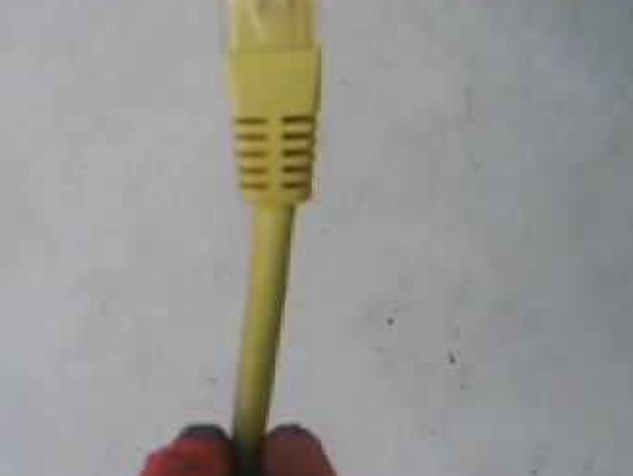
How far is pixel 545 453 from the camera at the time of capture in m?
0.232

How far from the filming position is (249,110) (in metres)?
0.104

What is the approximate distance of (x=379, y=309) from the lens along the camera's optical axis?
0.240 metres

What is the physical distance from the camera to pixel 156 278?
24.8 cm

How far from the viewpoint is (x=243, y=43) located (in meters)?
0.101

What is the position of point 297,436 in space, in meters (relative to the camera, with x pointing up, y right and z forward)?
(-0.023, -0.002, 0.112)

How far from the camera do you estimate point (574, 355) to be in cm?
23.3

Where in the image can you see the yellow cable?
(262,305)

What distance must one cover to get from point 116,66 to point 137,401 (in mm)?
91

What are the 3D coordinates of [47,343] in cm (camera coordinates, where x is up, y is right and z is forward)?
(-2.8, -7.2, 24.9)

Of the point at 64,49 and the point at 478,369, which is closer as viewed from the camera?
the point at 478,369

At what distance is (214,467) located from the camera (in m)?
0.100

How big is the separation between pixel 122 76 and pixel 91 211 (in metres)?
0.038

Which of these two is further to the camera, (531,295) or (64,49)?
(64,49)

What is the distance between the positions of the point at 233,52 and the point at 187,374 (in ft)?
0.508

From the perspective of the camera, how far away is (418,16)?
24.7 centimetres
